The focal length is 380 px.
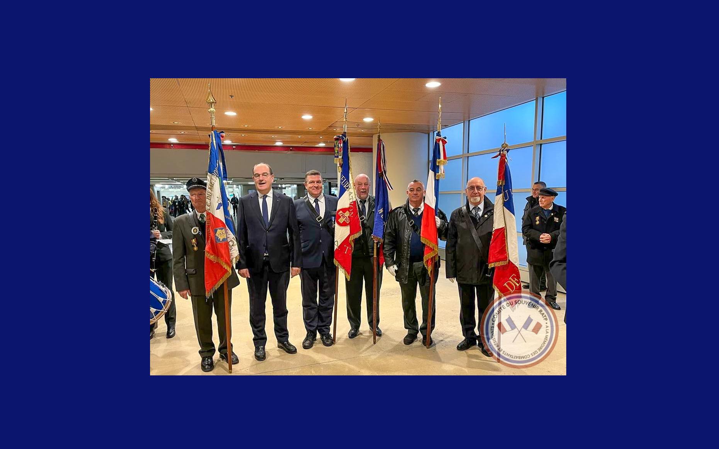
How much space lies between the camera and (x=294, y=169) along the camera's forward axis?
852 centimetres

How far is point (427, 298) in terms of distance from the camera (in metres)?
3.71

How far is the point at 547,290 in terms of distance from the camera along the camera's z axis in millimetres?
5096

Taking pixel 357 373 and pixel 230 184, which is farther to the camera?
pixel 230 184

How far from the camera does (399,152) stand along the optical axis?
8389 millimetres

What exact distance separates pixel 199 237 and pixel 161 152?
255 inches

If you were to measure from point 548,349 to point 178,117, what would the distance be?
6.33 m

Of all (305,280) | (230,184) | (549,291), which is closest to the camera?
(305,280)

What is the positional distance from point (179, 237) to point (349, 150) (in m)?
1.74

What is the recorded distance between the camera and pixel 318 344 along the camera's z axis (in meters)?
3.79

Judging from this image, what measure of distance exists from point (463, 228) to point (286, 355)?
6.64ft

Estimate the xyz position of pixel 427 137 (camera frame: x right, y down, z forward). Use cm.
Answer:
(153, -198, 856)

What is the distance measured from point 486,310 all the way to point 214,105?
4.24m

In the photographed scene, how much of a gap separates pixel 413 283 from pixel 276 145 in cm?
653

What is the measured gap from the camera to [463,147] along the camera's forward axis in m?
8.13

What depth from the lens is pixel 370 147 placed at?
9.99 m

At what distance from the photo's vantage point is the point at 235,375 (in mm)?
3170

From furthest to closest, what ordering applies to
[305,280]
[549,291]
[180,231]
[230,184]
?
1. [230,184]
2. [549,291]
3. [305,280]
4. [180,231]

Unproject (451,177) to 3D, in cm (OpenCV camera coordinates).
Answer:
(214, -110, 879)

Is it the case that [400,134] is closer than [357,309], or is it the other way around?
[357,309]

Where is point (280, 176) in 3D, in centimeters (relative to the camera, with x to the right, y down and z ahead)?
(-172, -104, 817)

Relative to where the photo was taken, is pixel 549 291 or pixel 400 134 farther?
pixel 400 134

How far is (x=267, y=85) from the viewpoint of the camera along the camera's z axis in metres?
4.63
